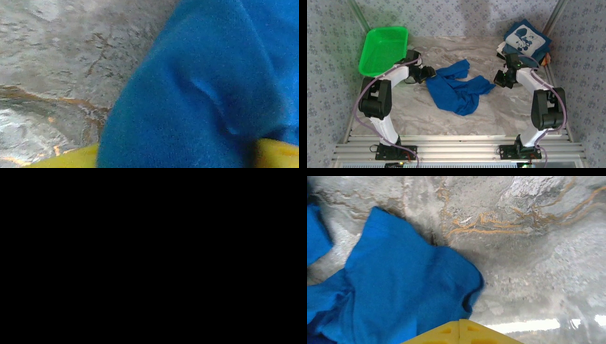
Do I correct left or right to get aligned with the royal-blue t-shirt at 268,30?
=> right
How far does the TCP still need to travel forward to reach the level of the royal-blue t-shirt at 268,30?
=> 63 millimetres
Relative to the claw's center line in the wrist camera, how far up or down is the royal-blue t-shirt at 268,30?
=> up: 25 millimetres
